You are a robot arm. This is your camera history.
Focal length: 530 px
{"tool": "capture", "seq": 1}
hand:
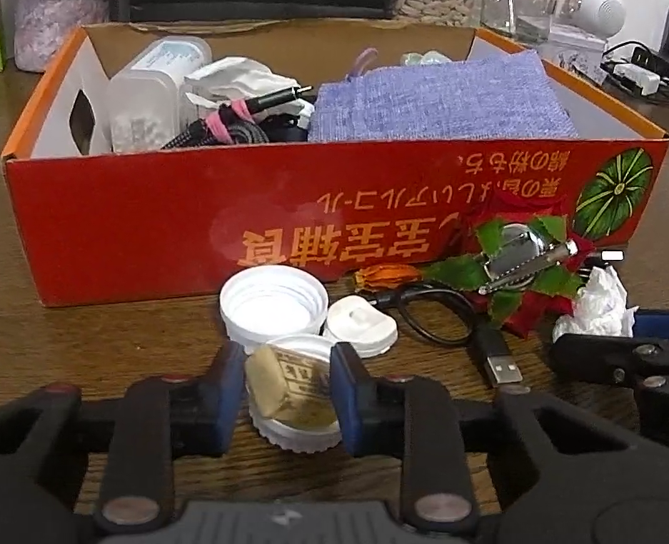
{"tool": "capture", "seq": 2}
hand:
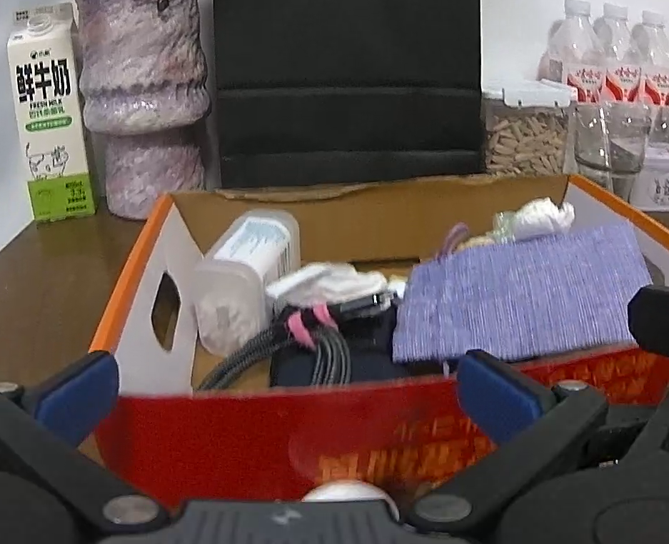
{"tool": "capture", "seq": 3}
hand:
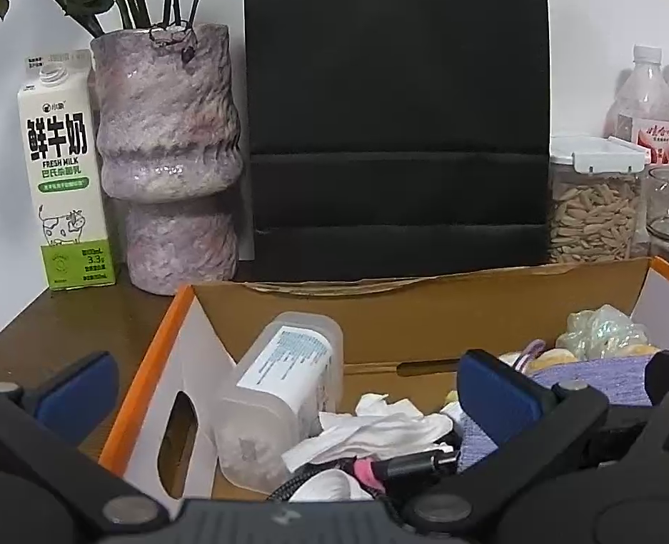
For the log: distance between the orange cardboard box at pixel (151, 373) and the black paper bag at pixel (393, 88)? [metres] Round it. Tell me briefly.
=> The distance is about 0.29 m.
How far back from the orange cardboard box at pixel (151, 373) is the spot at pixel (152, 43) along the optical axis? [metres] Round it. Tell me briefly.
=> Roughly 0.14 m.
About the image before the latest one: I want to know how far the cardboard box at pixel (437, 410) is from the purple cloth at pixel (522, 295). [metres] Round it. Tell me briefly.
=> ~0.10 m
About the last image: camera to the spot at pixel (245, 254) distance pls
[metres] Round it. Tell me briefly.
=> 0.52 m or so.
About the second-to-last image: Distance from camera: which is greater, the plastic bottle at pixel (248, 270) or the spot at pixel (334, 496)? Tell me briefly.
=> The plastic bottle at pixel (248, 270) is more distant.
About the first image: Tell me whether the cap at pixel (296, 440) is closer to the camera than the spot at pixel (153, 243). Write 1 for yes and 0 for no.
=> 1
